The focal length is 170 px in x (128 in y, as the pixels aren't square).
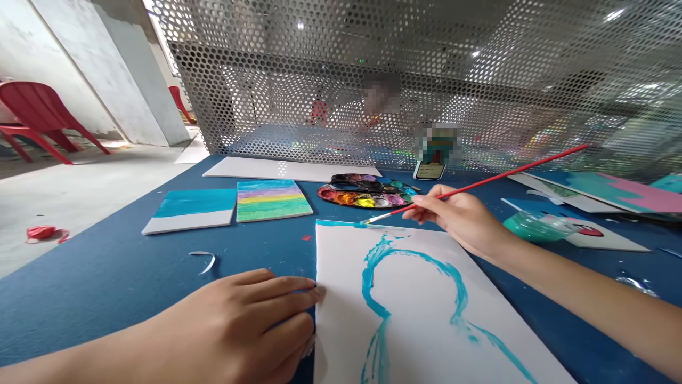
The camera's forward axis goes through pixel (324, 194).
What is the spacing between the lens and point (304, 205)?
29.3cm

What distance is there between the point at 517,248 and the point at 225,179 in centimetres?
43.6

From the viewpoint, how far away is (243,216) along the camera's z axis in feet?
0.83

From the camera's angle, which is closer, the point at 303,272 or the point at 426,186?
the point at 303,272

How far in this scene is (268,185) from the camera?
340mm

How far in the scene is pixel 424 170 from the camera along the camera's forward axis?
1.485 feet

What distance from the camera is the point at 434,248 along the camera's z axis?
0.774ft

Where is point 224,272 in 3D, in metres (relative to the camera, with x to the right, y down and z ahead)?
(-0.104, 0.107, 0.179)

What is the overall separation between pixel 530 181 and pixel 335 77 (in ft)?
23.87

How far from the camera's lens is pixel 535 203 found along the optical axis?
0.40m

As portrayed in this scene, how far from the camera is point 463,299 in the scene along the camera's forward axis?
0.18 m

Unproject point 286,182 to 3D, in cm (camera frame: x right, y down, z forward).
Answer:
(-8.0, -3.2, 35.7)

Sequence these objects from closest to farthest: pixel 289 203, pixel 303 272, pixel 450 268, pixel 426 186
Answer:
pixel 303 272, pixel 450 268, pixel 289 203, pixel 426 186

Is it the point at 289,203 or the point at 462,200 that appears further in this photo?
the point at 289,203

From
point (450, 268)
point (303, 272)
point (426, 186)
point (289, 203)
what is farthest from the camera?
point (426, 186)

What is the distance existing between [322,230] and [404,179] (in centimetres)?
33.6

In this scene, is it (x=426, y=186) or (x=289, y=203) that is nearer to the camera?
(x=289, y=203)

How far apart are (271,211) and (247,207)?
40mm

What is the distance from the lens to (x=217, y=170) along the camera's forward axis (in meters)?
0.38

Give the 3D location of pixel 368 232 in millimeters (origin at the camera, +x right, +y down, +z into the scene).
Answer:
(63, 74, 250)

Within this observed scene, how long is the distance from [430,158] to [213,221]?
523 mm

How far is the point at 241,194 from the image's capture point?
11.86 inches

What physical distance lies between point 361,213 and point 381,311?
0.17m
